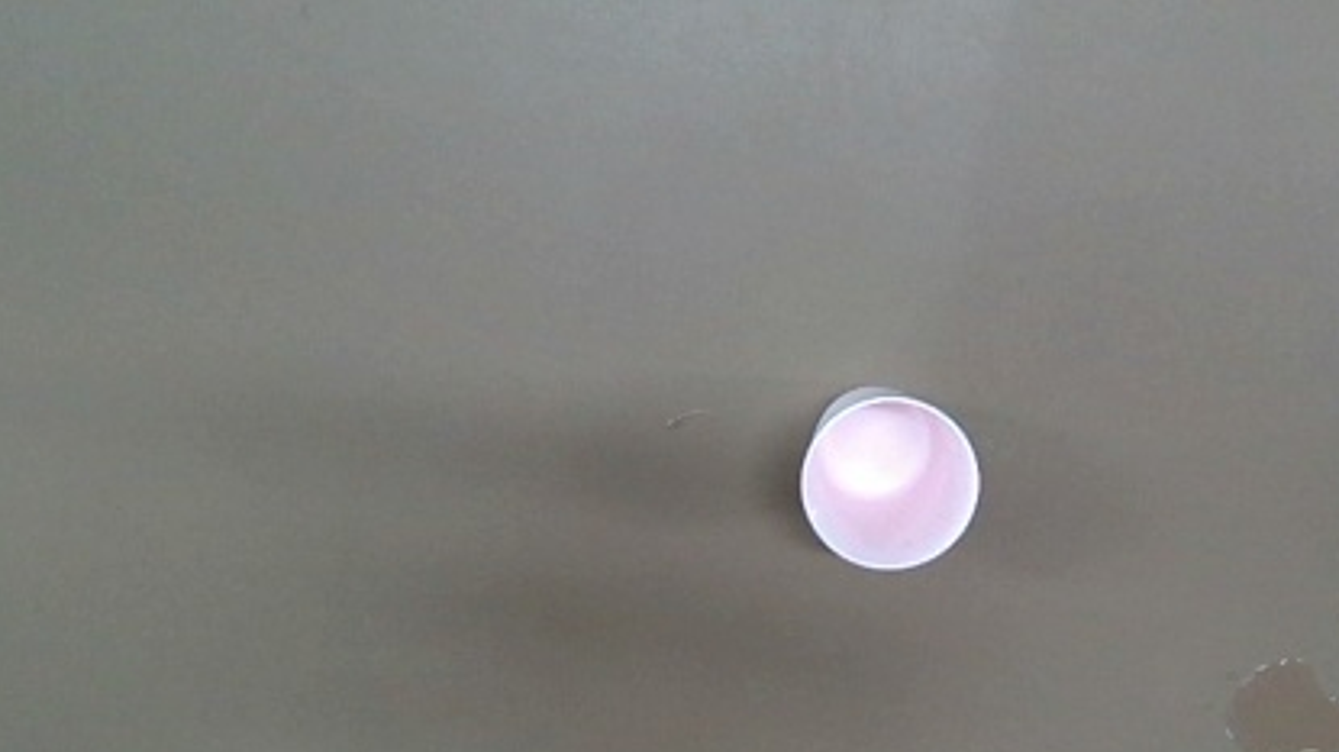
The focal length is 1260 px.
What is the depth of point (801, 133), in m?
0.595
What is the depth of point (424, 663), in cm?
62.0
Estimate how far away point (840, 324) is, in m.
0.612
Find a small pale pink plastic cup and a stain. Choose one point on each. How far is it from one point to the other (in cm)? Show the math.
Small pale pink plastic cup: pixel (888, 482), depth ≈ 61.2 cm
Stain: pixel (1282, 718), depth ≈ 66.6 cm
Offset in the image plane ≈ 25.0 cm
Depth offset = 66.6 - 61.2 = 5.4 cm
Straight-line distance = sqrt(offset in the image plane^2 + depth offset^2) = sqrt(25.0^2 + 5.4^2) = 25.6 cm
